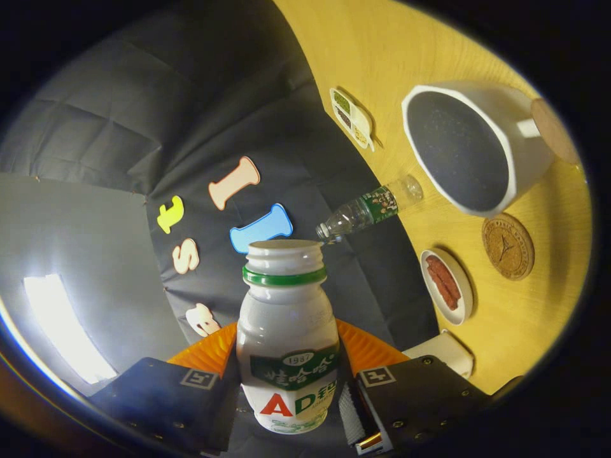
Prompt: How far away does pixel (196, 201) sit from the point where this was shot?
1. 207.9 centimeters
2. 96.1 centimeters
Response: 2

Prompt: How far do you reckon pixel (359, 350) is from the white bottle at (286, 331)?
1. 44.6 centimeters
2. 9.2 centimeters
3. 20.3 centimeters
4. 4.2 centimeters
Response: 4

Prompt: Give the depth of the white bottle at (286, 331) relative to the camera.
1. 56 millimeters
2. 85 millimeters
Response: 2

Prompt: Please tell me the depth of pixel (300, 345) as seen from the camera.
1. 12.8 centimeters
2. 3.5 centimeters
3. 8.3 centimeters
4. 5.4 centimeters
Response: 3

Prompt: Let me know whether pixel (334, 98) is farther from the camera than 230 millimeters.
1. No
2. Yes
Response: 2

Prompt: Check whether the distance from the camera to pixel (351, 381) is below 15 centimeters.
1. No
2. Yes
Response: 2

